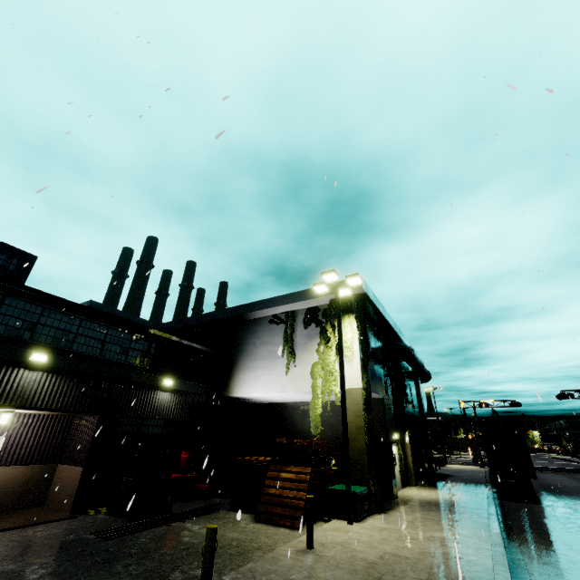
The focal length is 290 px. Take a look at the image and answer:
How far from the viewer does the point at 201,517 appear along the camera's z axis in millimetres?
11336

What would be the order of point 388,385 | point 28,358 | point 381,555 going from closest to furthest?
point 381,555 < point 28,358 < point 388,385

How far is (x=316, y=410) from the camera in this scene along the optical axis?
49.0 feet

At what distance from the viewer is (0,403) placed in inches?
392

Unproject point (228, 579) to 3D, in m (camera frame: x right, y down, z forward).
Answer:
(-1.30, 6.13, 6.14)

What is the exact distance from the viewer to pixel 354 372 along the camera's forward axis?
1436cm

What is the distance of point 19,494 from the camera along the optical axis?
1130cm

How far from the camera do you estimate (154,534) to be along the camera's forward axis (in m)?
9.24

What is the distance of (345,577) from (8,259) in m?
17.7

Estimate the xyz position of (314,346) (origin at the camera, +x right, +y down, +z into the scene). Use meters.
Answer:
(1.38, 3.26, 16.67)

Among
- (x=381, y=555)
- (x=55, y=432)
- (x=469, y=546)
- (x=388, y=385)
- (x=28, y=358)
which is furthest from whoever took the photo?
(x=388, y=385)

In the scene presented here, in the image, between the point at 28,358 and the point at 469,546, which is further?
the point at 28,358

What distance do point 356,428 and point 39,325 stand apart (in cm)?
1398

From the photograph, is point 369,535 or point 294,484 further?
point 294,484

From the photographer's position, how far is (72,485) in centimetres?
1148

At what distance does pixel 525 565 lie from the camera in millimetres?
7793

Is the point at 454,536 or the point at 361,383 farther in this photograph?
the point at 361,383

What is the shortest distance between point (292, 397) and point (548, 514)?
13.7 meters

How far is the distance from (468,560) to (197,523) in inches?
341

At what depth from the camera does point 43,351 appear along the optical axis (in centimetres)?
1125

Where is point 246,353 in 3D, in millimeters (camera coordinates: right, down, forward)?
(-2880, 4186, 19000)

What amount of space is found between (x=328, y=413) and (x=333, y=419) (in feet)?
1.46

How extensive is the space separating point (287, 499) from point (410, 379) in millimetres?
21946
